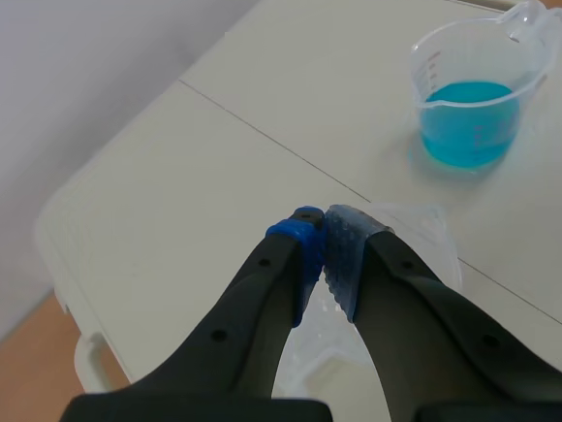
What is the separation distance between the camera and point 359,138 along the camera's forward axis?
37.1 centimetres

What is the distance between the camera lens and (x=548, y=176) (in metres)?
0.288

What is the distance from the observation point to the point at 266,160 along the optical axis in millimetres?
398

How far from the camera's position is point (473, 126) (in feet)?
0.874

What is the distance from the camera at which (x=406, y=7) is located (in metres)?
0.438

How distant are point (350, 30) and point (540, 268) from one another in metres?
0.335

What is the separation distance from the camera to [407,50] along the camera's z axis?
1.327 feet

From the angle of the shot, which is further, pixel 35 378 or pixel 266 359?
pixel 35 378

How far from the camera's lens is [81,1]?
52.8 centimetres

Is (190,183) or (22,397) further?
(22,397)

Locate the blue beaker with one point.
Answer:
[470, 115]

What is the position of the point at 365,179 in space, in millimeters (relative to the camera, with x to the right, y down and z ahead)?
(77, -28, 345)

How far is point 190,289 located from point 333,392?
159 millimetres

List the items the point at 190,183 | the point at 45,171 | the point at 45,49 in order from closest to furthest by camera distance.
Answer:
1. the point at 190,183
2. the point at 45,49
3. the point at 45,171

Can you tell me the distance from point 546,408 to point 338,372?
0.838 feet

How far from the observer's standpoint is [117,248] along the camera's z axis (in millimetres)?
411

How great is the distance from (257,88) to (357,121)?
14.1 cm

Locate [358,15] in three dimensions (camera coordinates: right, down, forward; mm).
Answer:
(94, -240, 460)
